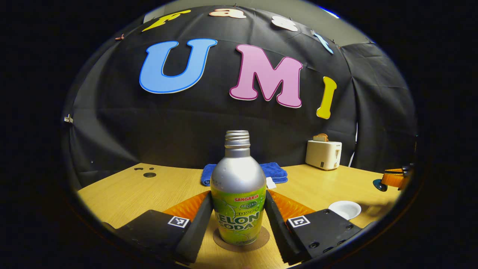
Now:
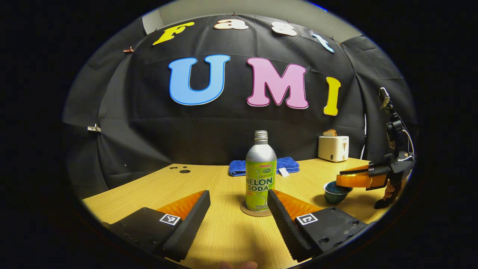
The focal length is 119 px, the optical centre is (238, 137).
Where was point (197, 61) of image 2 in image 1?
[178, 44]
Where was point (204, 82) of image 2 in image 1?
[180, 67]
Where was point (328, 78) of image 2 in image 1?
[325, 78]
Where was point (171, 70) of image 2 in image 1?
[147, 54]
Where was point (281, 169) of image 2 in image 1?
[266, 179]
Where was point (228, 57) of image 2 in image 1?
[215, 42]
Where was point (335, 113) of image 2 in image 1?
[328, 117]
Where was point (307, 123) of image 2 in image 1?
[296, 125]
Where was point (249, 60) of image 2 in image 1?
[239, 47]
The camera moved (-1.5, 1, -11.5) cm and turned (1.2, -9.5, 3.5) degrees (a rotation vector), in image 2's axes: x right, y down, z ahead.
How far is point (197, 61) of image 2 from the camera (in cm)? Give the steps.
In image 1: (178, 44)
Lens distortion: too large to triangulate
Depth ≈ 49.4 cm
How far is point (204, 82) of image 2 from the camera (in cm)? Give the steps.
In image 1: (180, 67)
Lens distortion: too large to triangulate
Depth ≈ 51.1 cm
